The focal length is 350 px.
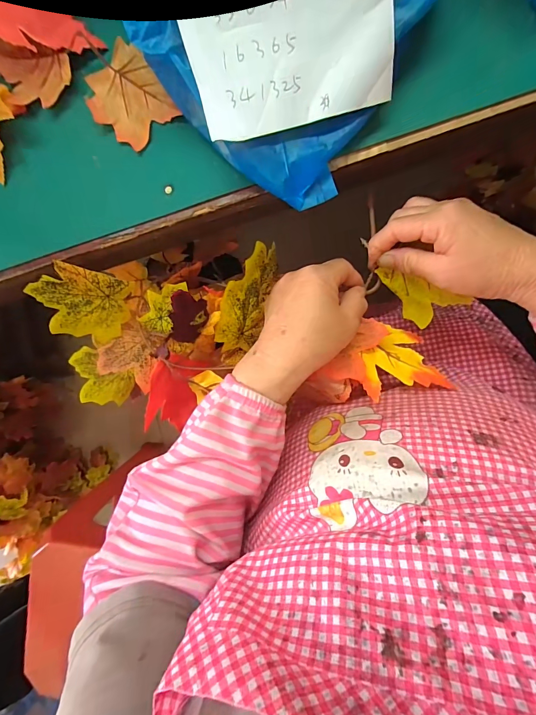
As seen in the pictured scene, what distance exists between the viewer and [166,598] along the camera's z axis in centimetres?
22.7

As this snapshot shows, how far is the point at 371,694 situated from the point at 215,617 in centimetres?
7.1

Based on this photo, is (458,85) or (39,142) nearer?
(458,85)

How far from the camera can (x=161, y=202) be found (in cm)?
30.0

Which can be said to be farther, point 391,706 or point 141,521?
point 141,521

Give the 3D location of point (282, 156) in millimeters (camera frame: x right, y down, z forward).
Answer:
(11, -153, 264)

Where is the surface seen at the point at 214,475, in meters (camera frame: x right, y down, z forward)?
(-0.039, 0.087, 0.255)

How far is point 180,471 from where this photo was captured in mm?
261

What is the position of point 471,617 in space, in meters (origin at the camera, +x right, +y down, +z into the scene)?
(0.079, 0.100, 0.134)

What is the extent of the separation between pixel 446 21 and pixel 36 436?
4.110 feet

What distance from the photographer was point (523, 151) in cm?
83.0

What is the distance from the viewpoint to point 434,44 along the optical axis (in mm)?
270

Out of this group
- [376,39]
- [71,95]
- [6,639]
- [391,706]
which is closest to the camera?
[391,706]

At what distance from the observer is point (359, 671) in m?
0.134

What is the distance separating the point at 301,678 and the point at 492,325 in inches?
15.39

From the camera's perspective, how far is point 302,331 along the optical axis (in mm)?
255

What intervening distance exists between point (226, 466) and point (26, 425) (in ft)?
3.408

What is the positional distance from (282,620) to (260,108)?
311 mm

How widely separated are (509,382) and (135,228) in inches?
15.14

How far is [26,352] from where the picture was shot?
98.5 centimetres

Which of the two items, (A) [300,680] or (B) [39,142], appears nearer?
(A) [300,680]

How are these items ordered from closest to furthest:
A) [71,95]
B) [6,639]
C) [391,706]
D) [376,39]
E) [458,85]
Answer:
[391,706] < [376,39] < [458,85] < [71,95] < [6,639]

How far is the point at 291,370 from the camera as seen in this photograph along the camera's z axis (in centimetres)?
25.6
